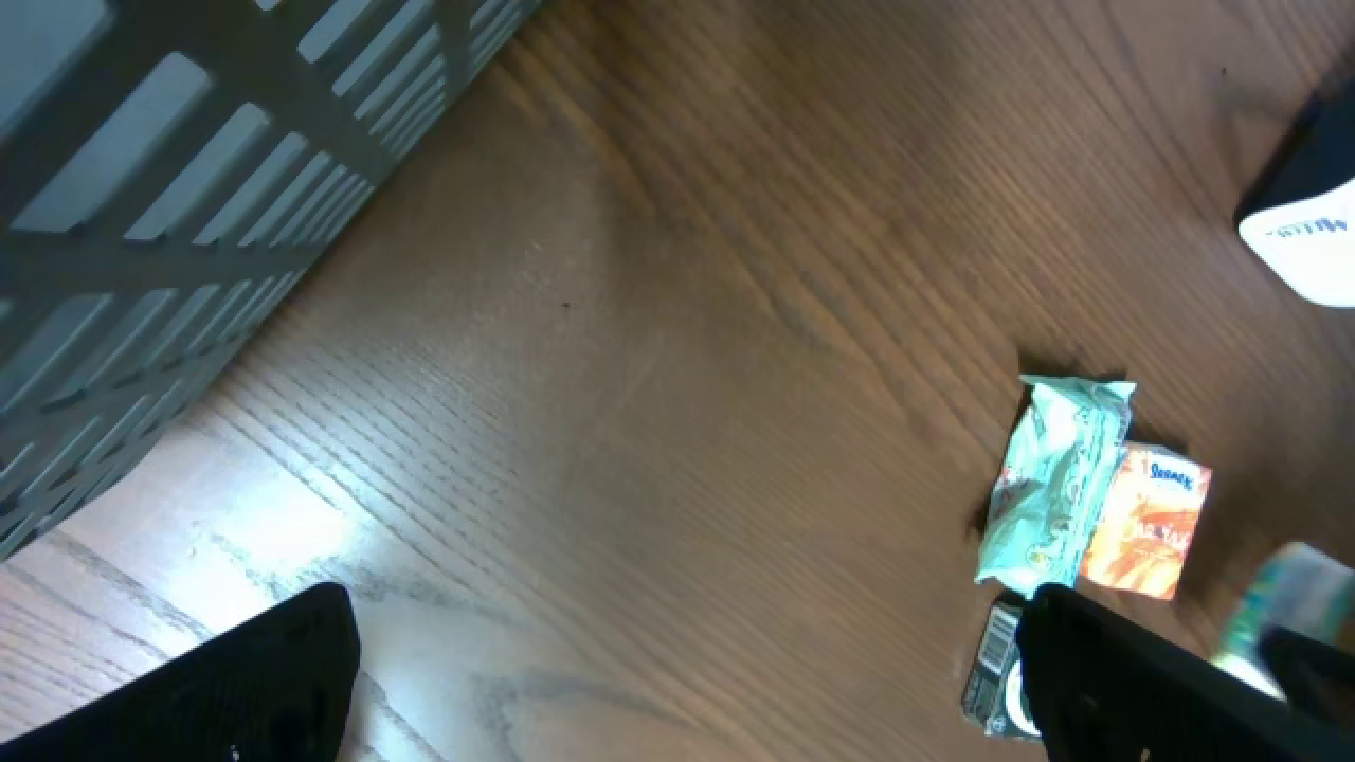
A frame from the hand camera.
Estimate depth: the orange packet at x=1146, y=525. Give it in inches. The orange packet at x=1146, y=525 has a depth from the camera of 13.7 inches.
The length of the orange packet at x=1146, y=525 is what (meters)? The span of the orange packet at x=1146, y=525 along its longest direction is 0.076 meters.
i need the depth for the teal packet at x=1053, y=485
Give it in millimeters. The teal packet at x=1053, y=485 is at a depth of 332 millimeters.
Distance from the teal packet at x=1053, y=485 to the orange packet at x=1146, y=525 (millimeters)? A string stretched from the orange packet at x=1146, y=525 to the teal packet at x=1053, y=485 would measure 65 millimeters.
